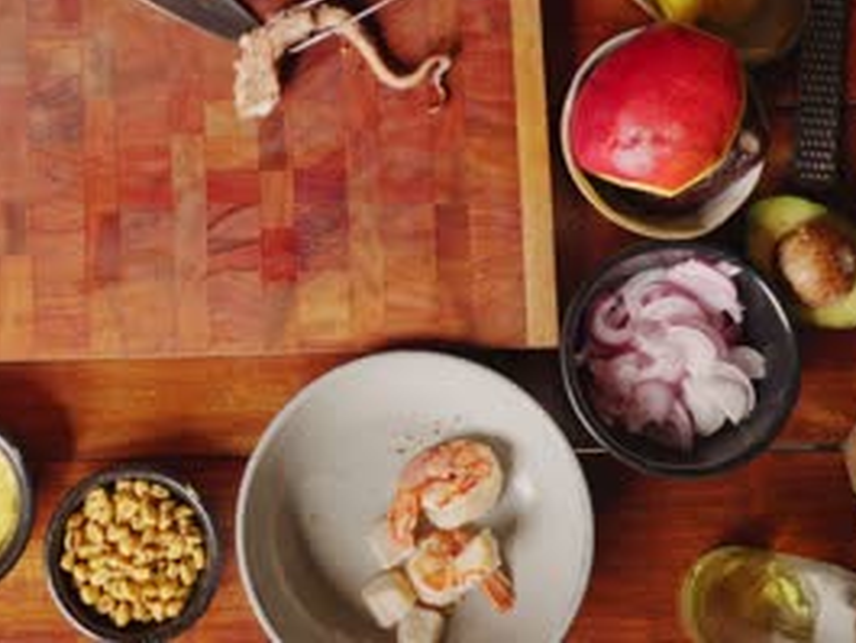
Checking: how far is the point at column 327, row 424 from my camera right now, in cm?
109.4 cm
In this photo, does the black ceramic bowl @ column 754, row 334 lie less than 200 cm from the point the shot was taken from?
yes
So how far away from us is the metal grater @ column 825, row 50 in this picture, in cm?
112.6 cm
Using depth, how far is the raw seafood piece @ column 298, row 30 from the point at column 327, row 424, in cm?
21.1 cm
